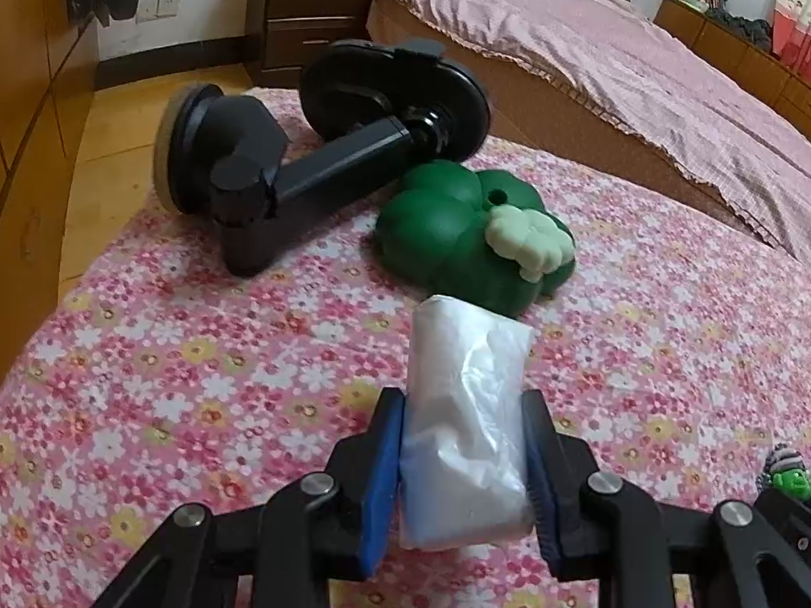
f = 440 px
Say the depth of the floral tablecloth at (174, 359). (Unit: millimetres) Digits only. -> 127
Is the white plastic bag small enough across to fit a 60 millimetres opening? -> yes
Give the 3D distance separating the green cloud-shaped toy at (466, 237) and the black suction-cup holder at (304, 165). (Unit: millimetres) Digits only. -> 71
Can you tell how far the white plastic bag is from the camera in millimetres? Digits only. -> 113
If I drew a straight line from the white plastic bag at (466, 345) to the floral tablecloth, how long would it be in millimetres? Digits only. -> 104
